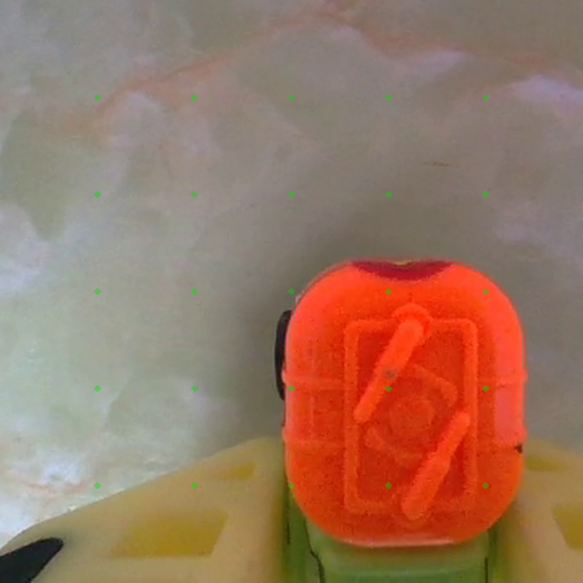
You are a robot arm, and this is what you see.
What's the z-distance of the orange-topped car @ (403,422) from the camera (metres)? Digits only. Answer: 0.062
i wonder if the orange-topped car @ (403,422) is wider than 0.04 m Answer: no
